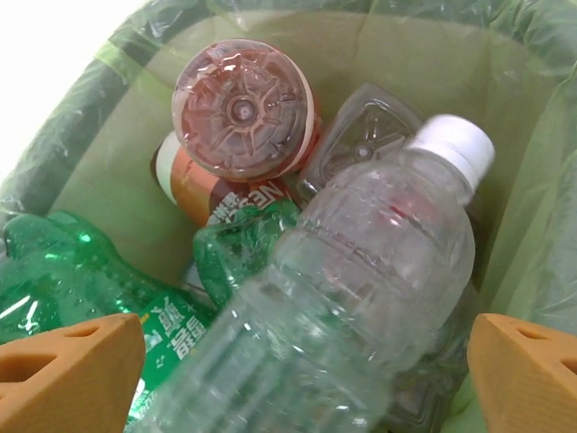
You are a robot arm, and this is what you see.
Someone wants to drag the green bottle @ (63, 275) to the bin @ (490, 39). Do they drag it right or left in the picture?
Right.
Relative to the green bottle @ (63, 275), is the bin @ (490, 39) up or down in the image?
Up.
